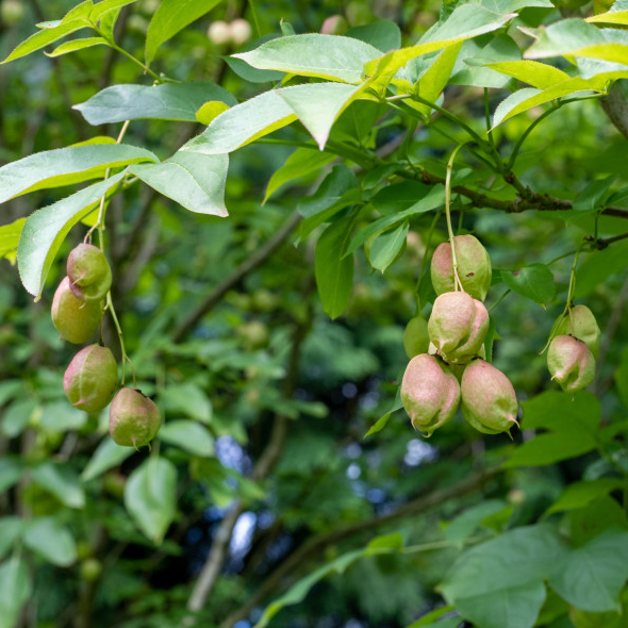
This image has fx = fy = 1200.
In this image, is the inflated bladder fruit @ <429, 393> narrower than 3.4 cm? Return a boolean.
true

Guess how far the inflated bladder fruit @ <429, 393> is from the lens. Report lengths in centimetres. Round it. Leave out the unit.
43

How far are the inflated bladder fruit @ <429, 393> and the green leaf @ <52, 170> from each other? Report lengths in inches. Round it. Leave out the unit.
6

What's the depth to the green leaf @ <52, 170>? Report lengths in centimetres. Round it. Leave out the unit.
43

